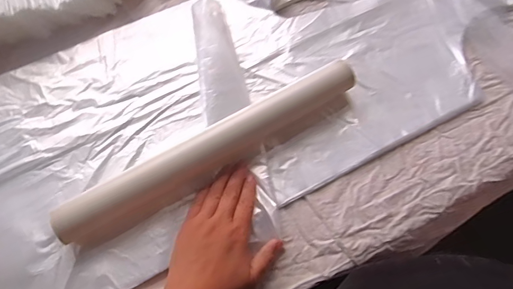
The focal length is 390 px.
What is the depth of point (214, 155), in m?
0.412
